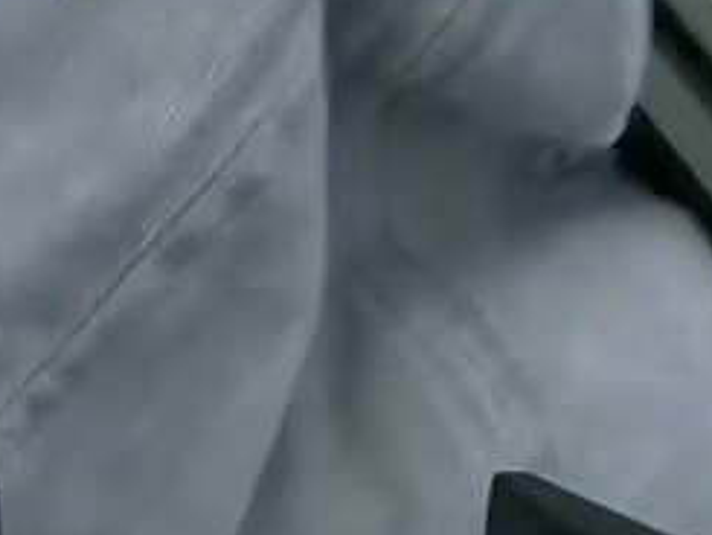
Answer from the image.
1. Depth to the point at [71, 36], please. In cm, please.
Maybe 10.7 centimeters.
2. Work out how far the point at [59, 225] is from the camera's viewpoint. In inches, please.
Maybe 4.3 inches.
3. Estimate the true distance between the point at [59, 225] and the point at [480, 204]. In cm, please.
They're about 6.9 centimeters apart.
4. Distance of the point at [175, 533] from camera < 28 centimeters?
Yep
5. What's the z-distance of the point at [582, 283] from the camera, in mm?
Around 157 millimeters.
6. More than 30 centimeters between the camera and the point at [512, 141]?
Nope
